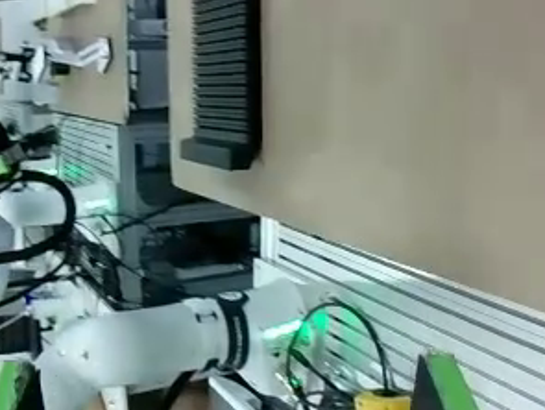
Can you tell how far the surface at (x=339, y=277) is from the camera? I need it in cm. 102.8 cm.
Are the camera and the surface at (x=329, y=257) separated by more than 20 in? yes
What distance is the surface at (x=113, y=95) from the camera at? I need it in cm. Somewhere near 198.7 cm.
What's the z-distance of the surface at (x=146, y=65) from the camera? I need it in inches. I'd say 110.5 in.
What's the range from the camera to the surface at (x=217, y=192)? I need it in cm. I'd say 103.1 cm.
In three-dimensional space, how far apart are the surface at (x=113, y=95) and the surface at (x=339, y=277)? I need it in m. Roughly 1.214 m.
